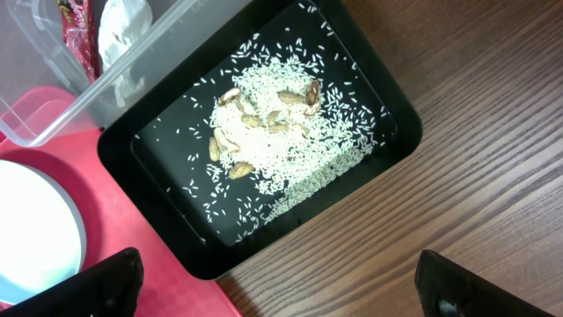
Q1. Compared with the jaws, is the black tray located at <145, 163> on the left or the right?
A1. left

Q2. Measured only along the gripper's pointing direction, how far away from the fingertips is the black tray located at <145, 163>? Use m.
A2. 0.215 m

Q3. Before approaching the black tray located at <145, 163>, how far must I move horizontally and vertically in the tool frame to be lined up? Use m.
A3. 0.151 m to the left, 0.067 m down

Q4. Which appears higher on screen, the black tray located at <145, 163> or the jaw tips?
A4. the black tray located at <145, 163>

